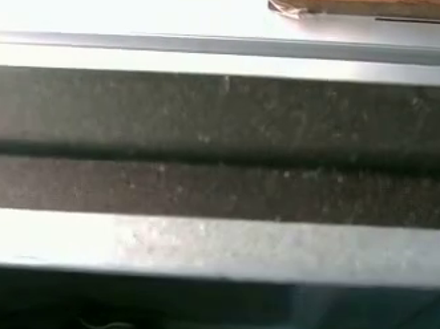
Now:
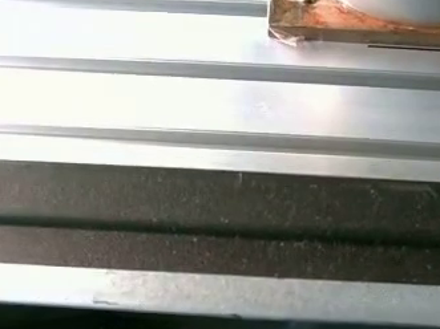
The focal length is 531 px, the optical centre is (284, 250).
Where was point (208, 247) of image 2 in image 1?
[180, 179]
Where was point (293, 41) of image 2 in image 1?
[294, 13]
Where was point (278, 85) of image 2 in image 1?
[279, 60]
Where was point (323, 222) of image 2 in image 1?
[346, 142]
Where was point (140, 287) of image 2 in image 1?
[82, 235]
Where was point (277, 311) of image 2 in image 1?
[279, 269]
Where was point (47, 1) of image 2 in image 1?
out of view
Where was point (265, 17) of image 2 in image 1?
out of view
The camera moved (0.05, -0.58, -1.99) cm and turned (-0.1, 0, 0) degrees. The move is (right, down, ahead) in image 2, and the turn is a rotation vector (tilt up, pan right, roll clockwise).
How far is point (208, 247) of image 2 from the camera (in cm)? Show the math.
Match in image 1: (180, 179)
Lens distortion: small
With the camera's turn undone = (180, 179) rotated by (0.1, 0, 0) degrees = (180, 178)
Parallax in y = 178 - 247 = -69 px
Pixels from centre = 178 - 250 = -72 px
Depth = (focal length * move down - pixels from centre * move ahead) / parallax = (531 * (-0.58) - (-72) * (-1.99)) / (-69) = (-307.98 - 143.28) / (-69) = -451.26 / (-69) = 6.5 cm
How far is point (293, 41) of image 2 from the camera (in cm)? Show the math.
Match in image 1: (294, 13)
Lens distortion: small
With the camera's turn undone = (294, 13) rotated by (0.1, 0, 0) degrees = (294, 12)
Parallax in y = 12 - 41 = -29 px
Pixels from centre = 12 - 250 = -238 px
Depth = (focal length * move down - pixels from centre * move ahead) / parallax = (531 * (-0.58) - (-238) * (-1.99)) / (-29) = (-307.98 - 473.62) / (-29) = -781.6 / (-29) = 27.0 cm
